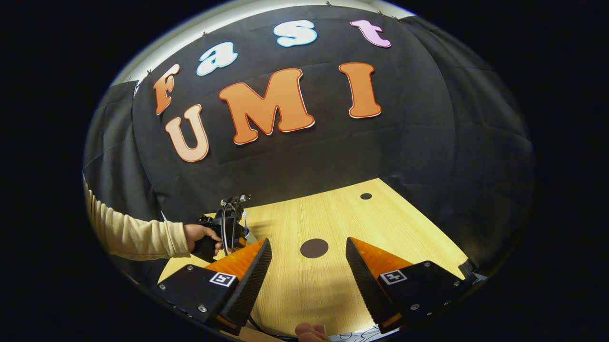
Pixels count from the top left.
- I want to know how far the spot at pixel (278, 260) is from the camera. Roughly is fine. Say it as you would aloud.
- Thirty-seven centimetres
- dist the black cloth wall at pixel (309, 157) to the coaster at pixel (314, 248)? Roughly is fine. Say it as you would aloud.
- Forty-two centimetres
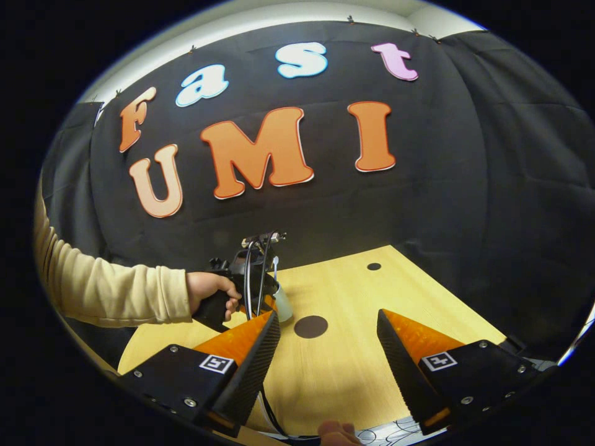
- I want to know how far the dark round coaster at pixel (310, 326) is from the camera. Roughly is fine. Say it as you would aloud.
- Forty-one centimetres
- dist the spot at pixel (173, 179) to the dark round coaster at pixel (310, 326)? Roughly is fine. Say it as you would aloud.
- Seventy-five centimetres
